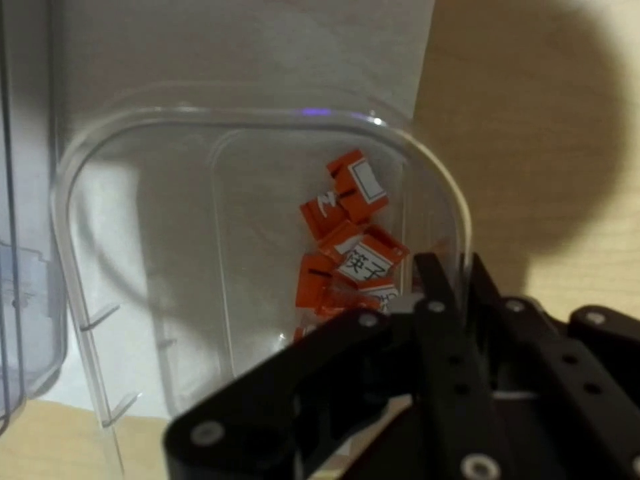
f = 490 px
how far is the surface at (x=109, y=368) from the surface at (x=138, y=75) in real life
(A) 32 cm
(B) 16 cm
(B)
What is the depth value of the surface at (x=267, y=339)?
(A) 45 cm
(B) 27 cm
(B)
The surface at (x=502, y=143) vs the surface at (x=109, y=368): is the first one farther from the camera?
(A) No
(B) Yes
(A)
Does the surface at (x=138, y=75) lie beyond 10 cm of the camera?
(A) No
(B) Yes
(B)
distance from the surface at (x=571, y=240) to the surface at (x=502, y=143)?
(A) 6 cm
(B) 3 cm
(A)
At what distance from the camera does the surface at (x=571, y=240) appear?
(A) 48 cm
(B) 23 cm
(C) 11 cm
(B)
